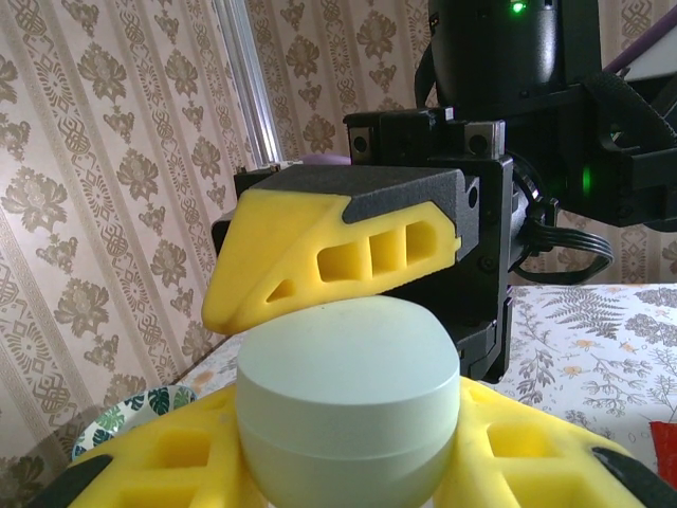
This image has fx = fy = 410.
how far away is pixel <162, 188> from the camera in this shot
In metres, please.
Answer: 0.615 metres
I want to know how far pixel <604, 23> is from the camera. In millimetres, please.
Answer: 538 millimetres
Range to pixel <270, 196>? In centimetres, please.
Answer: 10.1 centimetres
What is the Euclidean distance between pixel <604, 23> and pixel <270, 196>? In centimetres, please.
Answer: 63.9 centimetres
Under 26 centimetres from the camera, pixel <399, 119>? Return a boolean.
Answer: True
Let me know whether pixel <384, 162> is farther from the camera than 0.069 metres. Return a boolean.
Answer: True
